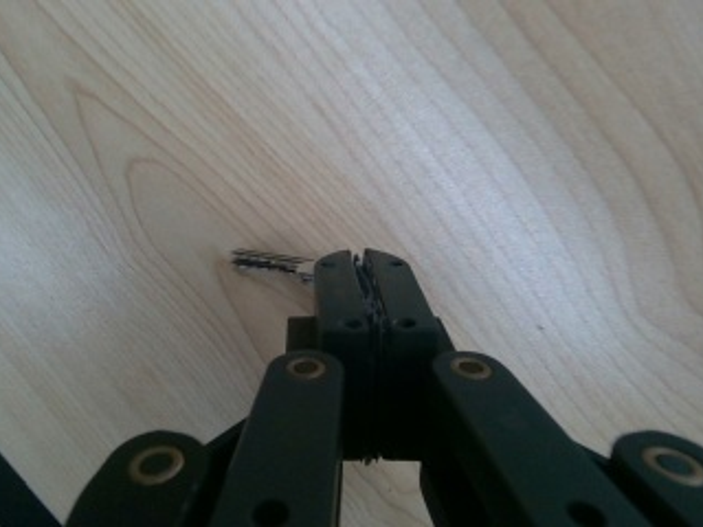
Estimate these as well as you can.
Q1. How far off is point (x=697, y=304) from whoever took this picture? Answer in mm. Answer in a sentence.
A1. I'd estimate 163 mm.

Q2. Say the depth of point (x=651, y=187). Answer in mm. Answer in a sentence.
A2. Its depth is about 159 mm.

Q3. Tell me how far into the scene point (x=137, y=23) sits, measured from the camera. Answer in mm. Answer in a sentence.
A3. The camera is 145 mm from point (x=137, y=23).

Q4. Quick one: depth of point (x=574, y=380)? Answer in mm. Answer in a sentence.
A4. I'd say 163 mm.

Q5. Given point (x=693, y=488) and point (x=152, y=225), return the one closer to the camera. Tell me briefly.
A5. Point (x=693, y=488), by the look of it.

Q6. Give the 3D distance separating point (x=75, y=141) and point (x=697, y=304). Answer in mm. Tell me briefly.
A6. Roughly 209 mm in a straight line.

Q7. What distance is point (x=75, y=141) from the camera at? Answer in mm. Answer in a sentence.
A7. That's 147 mm.

